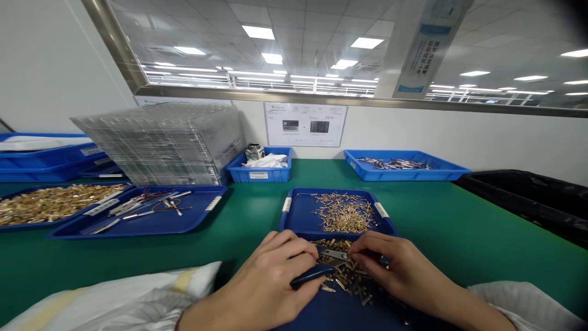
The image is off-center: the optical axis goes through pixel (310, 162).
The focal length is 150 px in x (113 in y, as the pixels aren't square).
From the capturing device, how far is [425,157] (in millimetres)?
651

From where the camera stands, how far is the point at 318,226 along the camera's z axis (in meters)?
0.284

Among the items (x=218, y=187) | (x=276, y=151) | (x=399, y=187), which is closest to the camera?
(x=218, y=187)

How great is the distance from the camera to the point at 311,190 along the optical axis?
0.406m

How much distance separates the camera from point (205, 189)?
0.377 m

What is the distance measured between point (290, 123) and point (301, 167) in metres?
0.231

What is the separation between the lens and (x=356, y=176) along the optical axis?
520 millimetres

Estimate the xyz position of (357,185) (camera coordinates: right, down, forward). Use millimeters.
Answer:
(148, 95, 458)

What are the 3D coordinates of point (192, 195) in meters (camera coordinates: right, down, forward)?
(-0.294, 0.107, 0.362)

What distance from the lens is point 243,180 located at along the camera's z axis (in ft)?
1.418

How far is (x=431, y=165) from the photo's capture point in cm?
62.2

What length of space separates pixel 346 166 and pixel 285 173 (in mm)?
290

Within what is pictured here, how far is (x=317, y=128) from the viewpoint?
589mm

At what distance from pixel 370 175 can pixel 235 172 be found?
16.19 inches

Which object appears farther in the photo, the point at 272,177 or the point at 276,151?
the point at 276,151

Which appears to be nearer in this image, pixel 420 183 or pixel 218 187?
pixel 218 187

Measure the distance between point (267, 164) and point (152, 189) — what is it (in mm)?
288

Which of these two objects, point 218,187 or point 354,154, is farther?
point 354,154

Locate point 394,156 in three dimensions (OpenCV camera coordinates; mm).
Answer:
(413, -46, 717)

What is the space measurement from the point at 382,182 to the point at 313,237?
335 mm

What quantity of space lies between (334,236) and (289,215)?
10.8 cm

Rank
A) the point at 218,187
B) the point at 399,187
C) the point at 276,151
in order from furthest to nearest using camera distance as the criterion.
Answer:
the point at 276,151 > the point at 399,187 > the point at 218,187

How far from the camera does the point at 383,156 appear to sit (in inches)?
27.67
